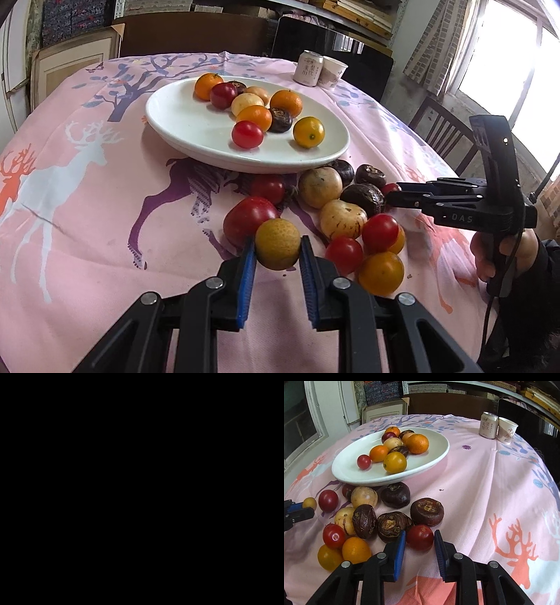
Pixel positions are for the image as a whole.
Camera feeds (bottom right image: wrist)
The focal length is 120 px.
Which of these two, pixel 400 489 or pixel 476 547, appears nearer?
pixel 476 547

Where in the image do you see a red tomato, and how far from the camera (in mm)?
(420, 537), 114 mm

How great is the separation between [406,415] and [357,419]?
110.4 centimetres

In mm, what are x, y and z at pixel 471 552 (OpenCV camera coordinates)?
(57, 65, 114)

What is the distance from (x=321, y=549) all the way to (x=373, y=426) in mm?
592

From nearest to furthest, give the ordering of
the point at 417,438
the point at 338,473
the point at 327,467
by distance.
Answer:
the point at 338,473
the point at 417,438
the point at 327,467

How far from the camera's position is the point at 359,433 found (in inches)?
17.46

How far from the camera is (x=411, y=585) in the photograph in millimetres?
90

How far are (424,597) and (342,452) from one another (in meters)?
0.326

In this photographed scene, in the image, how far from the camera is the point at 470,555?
11.2cm

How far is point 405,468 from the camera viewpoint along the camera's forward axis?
0.693 ft

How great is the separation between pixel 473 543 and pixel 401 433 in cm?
31.2

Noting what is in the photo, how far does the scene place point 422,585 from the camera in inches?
3.53

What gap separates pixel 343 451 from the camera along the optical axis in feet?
0.798

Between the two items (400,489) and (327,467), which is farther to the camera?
(327,467)

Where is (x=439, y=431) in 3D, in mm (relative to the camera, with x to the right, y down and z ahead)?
(58, -210, 368)

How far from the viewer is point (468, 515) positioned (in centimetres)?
14.4

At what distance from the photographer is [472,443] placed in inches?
11.93
